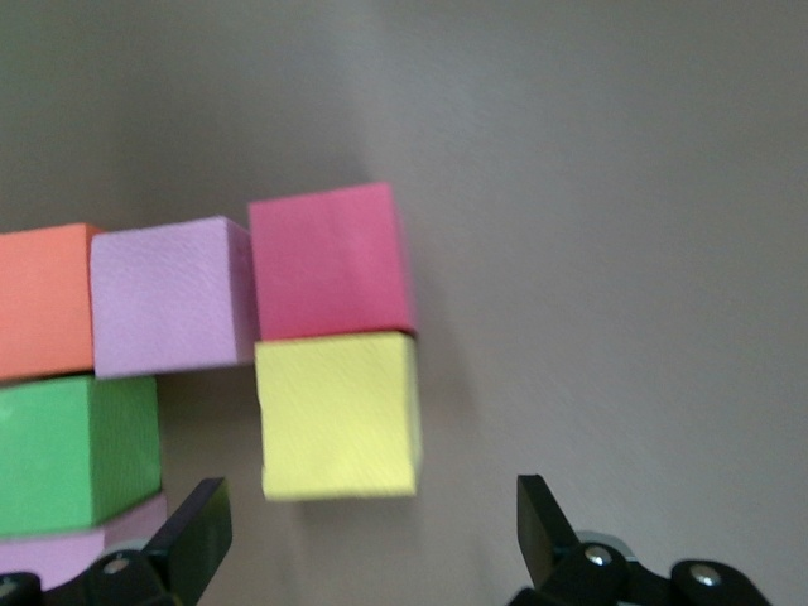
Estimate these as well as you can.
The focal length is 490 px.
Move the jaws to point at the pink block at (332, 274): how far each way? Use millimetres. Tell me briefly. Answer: 18 millimetres left and 68 millimetres up, then it's aligned.
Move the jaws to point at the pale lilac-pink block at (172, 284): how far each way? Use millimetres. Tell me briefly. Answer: 81 millimetres left and 64 millimetres up, then it's aligned.
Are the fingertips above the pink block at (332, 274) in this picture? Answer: No.
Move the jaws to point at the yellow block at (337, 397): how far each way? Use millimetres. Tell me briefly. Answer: 15 millimetres left and 23 millimetres up, then it's aligned.
